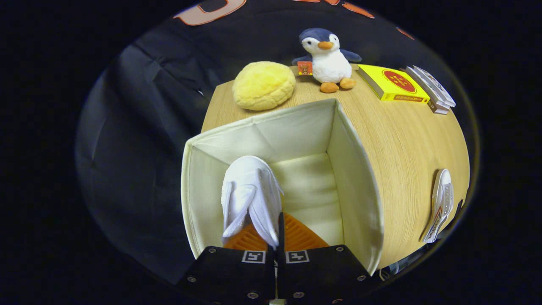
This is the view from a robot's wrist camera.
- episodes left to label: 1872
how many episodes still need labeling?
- 1872 episodes
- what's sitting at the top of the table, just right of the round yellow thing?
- It's a plush penguin toy.
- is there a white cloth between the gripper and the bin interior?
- Yes, a white cloth is at the gripper, over the bin.
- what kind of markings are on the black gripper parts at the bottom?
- They have square black-and-white fiducial-style markers on them.
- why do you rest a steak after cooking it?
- Resting lets the juices settle back into the meat so less runs out when you cut it.
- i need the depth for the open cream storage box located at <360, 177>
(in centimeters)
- About 11.6 centimetres
